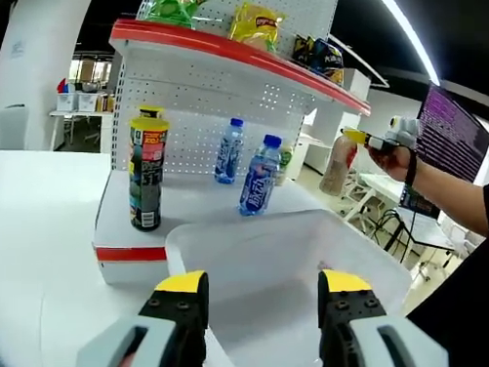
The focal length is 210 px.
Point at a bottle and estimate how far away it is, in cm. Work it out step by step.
Pixel: (261, 177)
Edge pixels: (248, 172), (274, 180)
Apparent span = sqrt((274 - 248)^2 + (180 - 172)^2) = 27 px
Real span ≈ 6.2 cm
Distance = focal length * real span / apparent span = 210 * 6.2 / 27 = 48.2 cm
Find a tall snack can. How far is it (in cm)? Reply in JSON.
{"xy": [148, 132], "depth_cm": 27.6}
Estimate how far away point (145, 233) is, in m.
0.34
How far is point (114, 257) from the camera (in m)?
0.27
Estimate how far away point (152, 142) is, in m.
0.29
